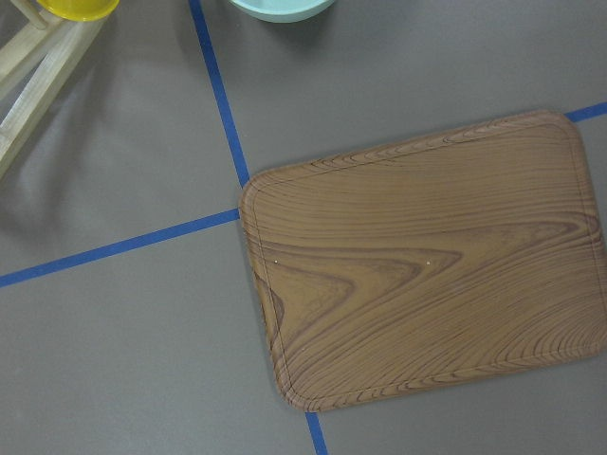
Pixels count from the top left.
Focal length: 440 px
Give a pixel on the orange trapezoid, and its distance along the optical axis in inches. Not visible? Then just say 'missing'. missing
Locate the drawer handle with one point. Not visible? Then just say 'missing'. missing
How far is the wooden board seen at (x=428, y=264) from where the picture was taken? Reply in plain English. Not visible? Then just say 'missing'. Close to 14.7 inches.
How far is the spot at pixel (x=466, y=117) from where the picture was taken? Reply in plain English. Roughly 15.3 inches from the viewpoint.
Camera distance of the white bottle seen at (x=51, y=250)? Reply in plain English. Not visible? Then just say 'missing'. missing
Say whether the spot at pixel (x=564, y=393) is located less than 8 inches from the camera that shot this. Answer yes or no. No.
